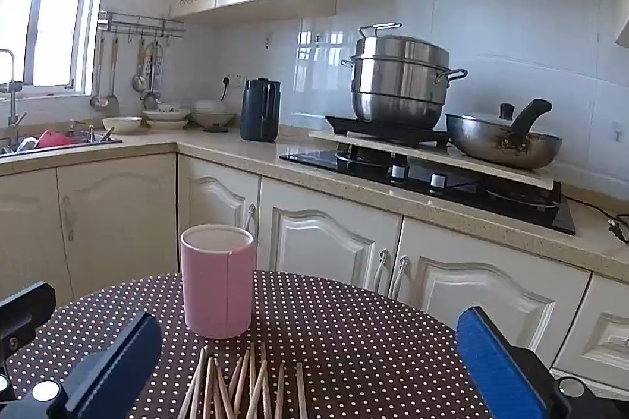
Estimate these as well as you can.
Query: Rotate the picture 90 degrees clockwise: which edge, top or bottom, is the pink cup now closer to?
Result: Top.
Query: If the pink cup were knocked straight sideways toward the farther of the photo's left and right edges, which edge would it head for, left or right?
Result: Right.
